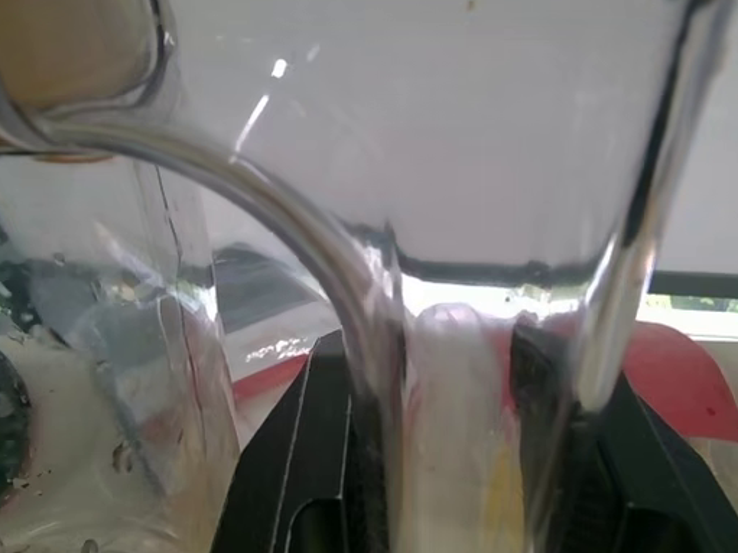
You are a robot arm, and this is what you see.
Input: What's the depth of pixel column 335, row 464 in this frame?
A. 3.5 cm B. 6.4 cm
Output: B. 6.4 cm
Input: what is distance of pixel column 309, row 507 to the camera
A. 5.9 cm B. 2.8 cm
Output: A. 5.9 cm
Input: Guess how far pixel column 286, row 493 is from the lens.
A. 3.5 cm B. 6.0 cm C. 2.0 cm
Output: B. 6.0 cm
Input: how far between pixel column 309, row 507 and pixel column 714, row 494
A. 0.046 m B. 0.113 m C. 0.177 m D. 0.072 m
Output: A. 0.046 m
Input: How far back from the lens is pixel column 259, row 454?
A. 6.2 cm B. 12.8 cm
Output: A. 6.2 cm
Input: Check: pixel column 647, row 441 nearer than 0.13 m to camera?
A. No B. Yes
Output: B. Yes
